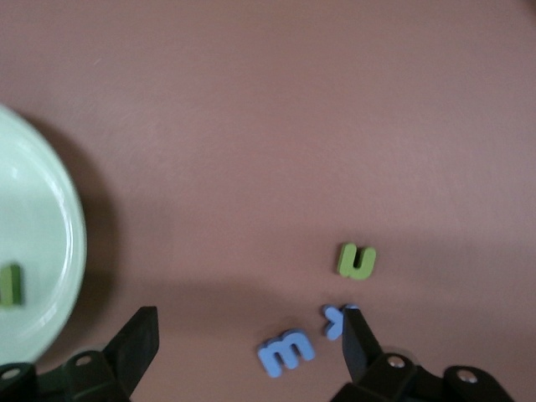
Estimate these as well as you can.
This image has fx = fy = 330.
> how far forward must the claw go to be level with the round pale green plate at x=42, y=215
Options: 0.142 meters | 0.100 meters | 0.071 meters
0.071 meters
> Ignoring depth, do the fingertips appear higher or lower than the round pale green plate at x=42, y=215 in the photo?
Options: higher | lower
lower
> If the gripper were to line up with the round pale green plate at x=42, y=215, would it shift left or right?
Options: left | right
left
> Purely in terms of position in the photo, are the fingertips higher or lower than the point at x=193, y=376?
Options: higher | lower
higher
